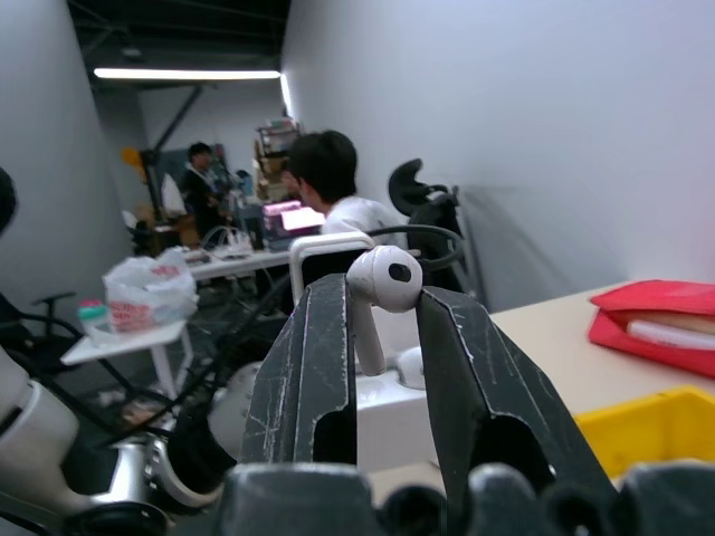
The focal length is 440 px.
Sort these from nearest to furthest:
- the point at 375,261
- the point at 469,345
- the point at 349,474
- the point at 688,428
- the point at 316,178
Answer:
the point at 349,474 → the point at 469,345 → the point at 375,261 → the point at 688,428 → the point at 316,178

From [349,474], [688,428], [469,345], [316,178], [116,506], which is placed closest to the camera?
[349,474]

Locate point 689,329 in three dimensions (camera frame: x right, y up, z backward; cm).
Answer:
(41.1, -7.6, -53.8)

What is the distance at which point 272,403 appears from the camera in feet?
0.20

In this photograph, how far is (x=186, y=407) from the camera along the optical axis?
298mm

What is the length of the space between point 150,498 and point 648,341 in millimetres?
584

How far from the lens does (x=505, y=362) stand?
6.7cm

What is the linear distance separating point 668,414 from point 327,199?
1014 millimetres

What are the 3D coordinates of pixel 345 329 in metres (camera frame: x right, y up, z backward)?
(-0.001, -0.010, -0.071)

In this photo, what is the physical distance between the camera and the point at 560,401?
0.06m

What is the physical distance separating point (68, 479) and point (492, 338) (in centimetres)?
31.4

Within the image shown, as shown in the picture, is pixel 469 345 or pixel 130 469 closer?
pixel 469 345

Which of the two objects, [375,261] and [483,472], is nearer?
[483,472]

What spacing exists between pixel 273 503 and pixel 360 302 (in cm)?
6.4

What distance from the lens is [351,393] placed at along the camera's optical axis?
60mm

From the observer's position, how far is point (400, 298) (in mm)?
97

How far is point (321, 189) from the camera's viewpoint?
4.119 feet

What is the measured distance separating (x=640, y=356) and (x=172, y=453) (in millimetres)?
578

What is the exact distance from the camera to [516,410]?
61 mm

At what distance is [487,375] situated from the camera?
64mm

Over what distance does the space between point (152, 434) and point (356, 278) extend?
29.7 centimetres

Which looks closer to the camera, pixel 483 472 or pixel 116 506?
pixel 483 472

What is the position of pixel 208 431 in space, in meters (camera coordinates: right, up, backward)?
(-0.095, -0.106, -0.283)
